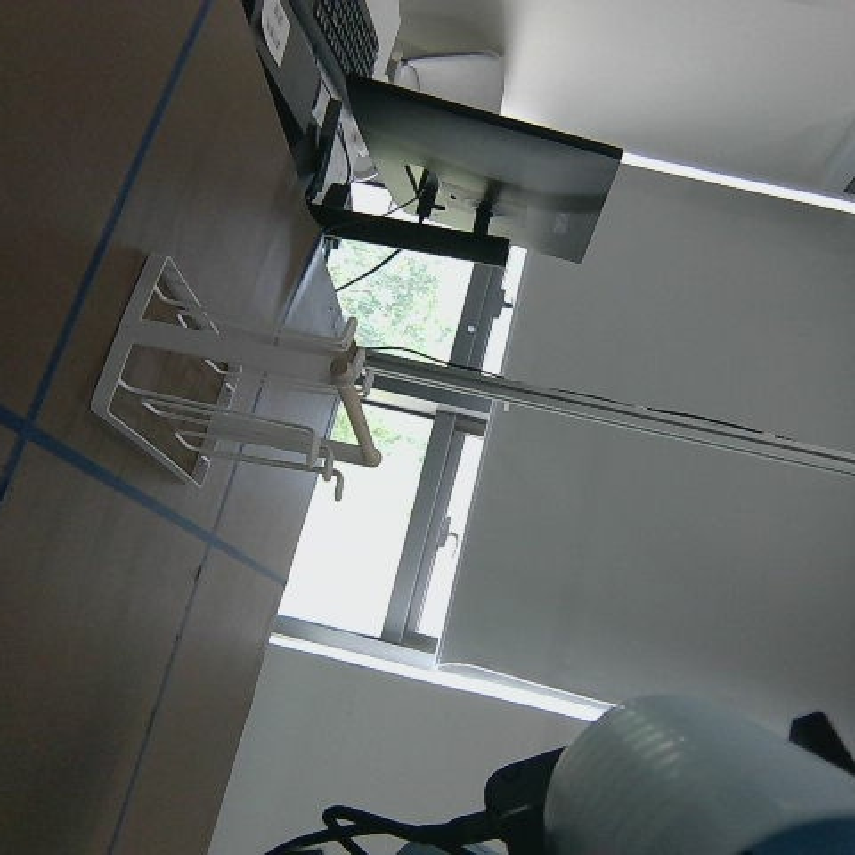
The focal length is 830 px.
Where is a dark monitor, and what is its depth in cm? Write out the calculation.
Location: (521, 182)
Endpoints: (366, 141), (601, 206)
Span in the image = √((601 − 366)² + (206 − 141)²) = 244 px
Actual span ≈ 31.0 cm
Distance from the camera = focal length × actual span ÷ span in the image = 830 × 31.0 ÷ 244 = 105.5 cm
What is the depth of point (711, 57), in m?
2.258
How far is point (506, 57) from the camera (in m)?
2.426
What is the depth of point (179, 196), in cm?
66.2
